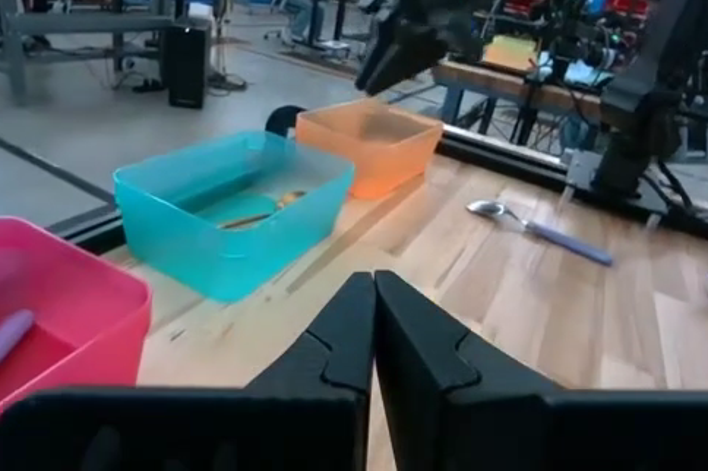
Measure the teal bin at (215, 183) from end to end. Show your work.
True span ≈ 18.9 cm
Opposite edges: (130, 245), (349, 188)
Apparent span = √((349 - 130)² + (245 - 188)²) = 226 px
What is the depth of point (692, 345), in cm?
39.0
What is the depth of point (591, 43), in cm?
154.2
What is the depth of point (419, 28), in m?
0.45
